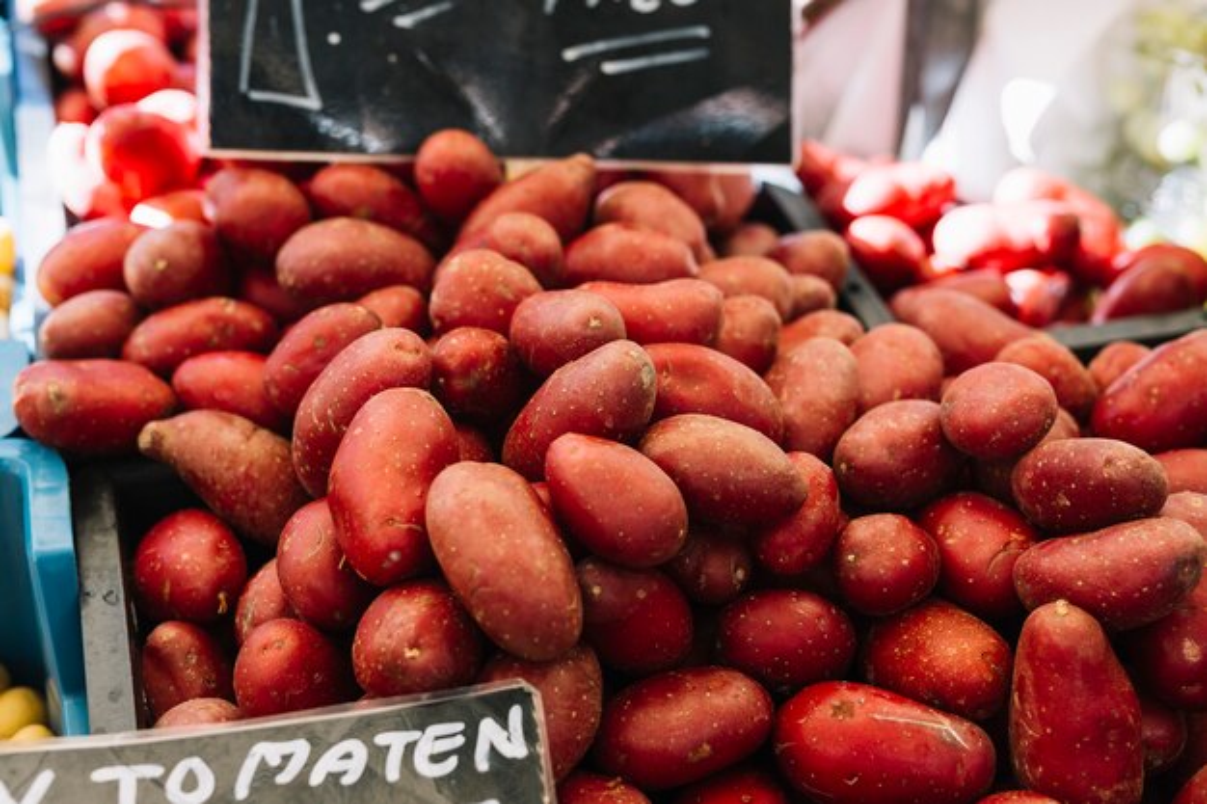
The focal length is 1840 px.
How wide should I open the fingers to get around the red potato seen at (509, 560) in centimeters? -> 4.6
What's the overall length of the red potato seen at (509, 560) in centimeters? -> 8.5
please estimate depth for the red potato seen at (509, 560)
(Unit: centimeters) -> 70.8
